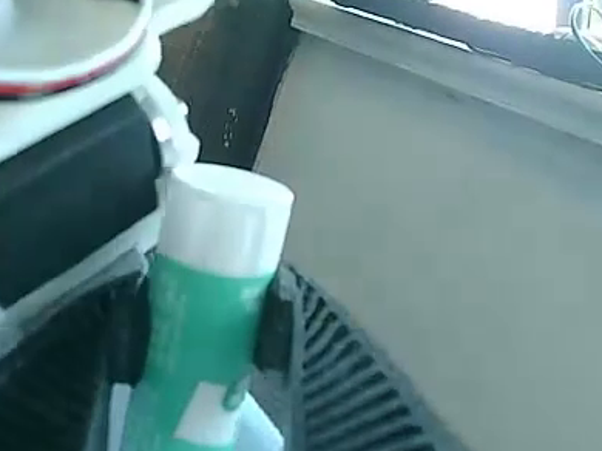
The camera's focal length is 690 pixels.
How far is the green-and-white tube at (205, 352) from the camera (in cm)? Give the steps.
Actual size ≈ 1.8 cm
Opposite edges: (150, 340), (251, 362)
Size in pixels = √((251 − 150)² + (362 − 340)²) = 103 px
Distance = focal length × actual size ÷ size in pixels = 690 × 1.8 ÷ 103 = 12.1 cm
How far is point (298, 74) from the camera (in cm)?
67.0
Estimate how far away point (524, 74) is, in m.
0.46
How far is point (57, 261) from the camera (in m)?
0.11
